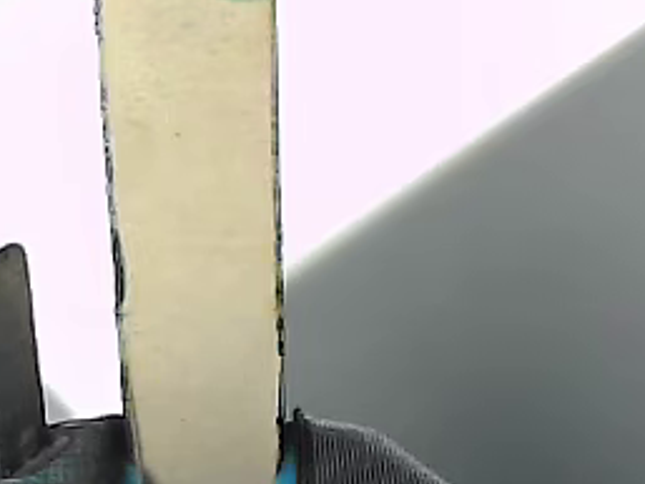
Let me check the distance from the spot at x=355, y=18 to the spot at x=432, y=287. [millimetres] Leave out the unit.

43

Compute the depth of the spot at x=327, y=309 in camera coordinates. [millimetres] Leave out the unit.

263

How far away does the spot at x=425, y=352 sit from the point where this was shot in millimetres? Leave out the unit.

263

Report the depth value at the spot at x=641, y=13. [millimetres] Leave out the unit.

237

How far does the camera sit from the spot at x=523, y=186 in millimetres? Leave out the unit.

250

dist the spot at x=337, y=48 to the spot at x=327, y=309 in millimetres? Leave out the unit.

41

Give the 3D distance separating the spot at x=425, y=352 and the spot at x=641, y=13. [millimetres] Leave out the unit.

62

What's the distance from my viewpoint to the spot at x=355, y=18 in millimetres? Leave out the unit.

243

